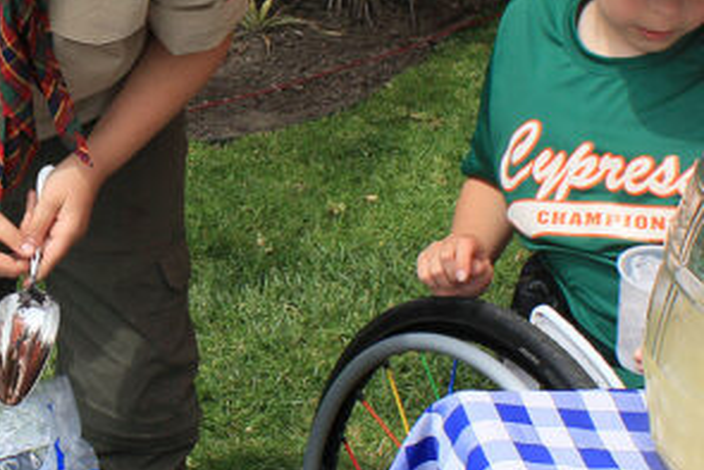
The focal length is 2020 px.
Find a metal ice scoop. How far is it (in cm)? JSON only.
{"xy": [22, 332], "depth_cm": 170.1}
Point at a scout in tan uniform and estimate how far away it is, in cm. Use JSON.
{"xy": [27, 36], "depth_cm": 171.2}
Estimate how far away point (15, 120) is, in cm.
173.9
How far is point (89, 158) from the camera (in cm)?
176.4
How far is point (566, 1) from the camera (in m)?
1.864
